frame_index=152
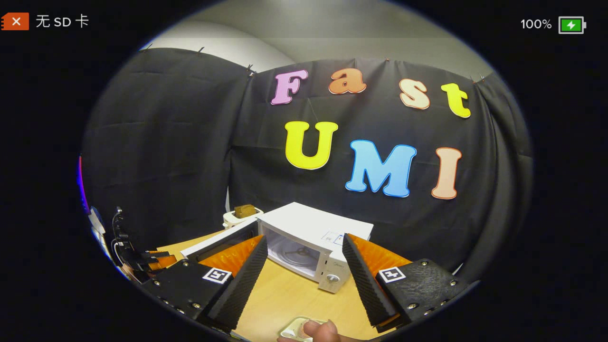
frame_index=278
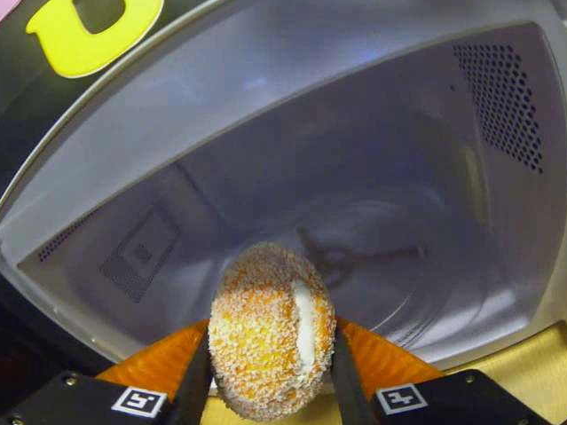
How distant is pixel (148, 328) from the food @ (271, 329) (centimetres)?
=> about 13.0 cm
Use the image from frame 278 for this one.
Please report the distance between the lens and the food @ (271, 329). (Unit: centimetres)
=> about 10.6 cm
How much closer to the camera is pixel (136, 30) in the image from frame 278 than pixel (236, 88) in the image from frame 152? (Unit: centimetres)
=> 67.8 cm
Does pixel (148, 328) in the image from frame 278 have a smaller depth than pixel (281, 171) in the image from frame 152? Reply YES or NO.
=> YES
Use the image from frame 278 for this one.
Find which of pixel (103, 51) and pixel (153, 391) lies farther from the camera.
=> pixel (103, 51)
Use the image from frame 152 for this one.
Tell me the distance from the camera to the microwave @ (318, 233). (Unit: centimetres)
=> about 45.8 cm
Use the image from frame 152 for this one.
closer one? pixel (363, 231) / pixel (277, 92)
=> pixel (363, 231)
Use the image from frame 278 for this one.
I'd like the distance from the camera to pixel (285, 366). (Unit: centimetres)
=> about 10.0 cm
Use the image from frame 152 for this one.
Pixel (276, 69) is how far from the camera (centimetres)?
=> about 93.6 cm
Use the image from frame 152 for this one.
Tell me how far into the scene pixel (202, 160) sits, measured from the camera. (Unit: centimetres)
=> about 96.6 cm
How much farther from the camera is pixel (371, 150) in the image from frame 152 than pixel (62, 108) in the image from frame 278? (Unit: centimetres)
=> 29.6 cm
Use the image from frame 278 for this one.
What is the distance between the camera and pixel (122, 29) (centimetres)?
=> about 33.1 cm
